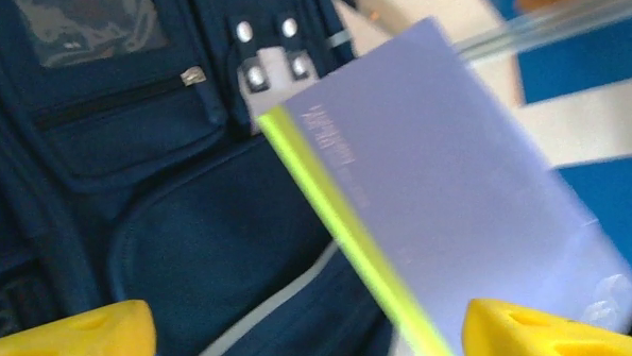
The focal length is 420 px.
If this photo were rotated 90 degrees counterclockwise, would the bag at pixel (129,38) end up nearer the bottom or top? Answer: bottom
If the photo were mistakenly rotated 180 degrees and then flipped left-to-right, which side of centre would the blue book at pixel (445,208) be on, left or right? Answer: right
If you ran np.fliplr on the photo, which side would the blue book appear on, left or right? Answer: left
